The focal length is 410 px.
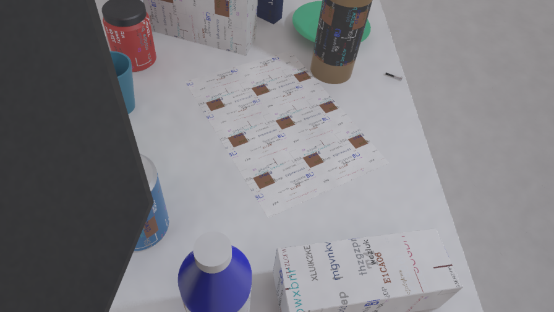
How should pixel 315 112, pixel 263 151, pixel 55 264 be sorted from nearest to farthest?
pixel 55 264, pixel 263 151, pixel 315 112

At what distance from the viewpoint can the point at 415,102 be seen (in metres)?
1.701

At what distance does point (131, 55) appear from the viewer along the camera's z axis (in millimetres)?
672

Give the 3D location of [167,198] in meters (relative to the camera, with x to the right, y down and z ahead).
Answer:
(-0.148, 0.057, 0.555)

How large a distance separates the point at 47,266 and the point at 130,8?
513 millimetres

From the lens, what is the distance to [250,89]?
0.701m

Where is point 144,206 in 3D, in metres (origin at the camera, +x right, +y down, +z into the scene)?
(-0.121, 0.046, 0.375)

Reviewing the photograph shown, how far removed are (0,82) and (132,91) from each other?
18.36 inches

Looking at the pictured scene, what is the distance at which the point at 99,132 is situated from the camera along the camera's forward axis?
26.5 cm

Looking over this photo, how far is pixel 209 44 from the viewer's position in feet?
2.498

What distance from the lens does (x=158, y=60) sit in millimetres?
728

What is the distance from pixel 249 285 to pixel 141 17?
0.471 m

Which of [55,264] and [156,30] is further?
[156,30]

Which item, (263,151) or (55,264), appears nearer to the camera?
(55,264)

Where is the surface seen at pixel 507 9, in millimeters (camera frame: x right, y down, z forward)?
(1245, -790, 2220)

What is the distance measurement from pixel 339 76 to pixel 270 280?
0.379m

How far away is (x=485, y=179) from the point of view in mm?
1476

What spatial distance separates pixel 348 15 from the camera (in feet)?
2.030

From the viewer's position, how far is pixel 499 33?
207.1 centimetres

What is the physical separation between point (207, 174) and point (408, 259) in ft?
0.951

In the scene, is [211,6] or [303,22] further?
[303,22]

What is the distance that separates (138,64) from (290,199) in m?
0.350

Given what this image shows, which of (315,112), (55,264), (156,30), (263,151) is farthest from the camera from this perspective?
(156,30)
